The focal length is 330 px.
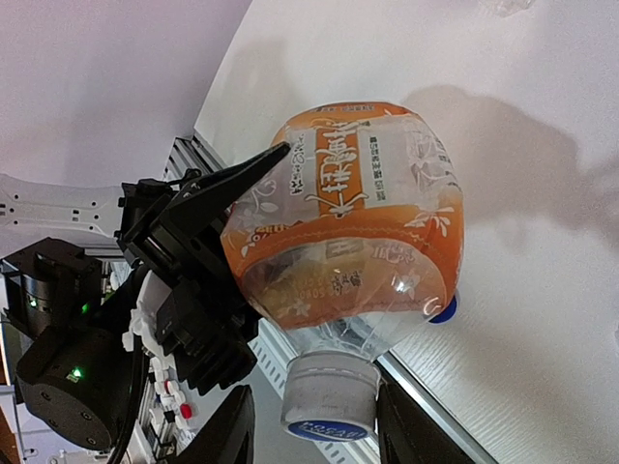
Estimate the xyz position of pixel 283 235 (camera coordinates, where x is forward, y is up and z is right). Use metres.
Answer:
(0.140, -0.002, -0.012)

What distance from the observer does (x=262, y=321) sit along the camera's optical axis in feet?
1.370

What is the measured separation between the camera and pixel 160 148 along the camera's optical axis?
63.6cm

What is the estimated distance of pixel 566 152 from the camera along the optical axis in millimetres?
193

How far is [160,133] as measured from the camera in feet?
2.014

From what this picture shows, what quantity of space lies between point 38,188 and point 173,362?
0.375 meters

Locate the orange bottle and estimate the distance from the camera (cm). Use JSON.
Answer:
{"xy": [338, 233], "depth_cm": 13.5}

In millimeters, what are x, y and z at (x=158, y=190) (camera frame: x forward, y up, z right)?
(424, 55, -213)

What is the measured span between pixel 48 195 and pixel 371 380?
0.429 meters

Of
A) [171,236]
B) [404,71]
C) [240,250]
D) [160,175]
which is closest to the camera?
[240,250]

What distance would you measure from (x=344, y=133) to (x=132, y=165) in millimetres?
616

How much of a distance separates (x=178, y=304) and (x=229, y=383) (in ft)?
0.128

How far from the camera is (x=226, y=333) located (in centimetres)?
11.4

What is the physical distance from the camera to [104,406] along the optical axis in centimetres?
13.5

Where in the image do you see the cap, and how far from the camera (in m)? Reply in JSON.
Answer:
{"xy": [329, 391], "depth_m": 0.087}

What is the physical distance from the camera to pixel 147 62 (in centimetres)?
49.7

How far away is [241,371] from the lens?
114mm

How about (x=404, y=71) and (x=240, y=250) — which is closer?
(x=240, y=250)

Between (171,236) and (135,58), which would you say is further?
(135,58)
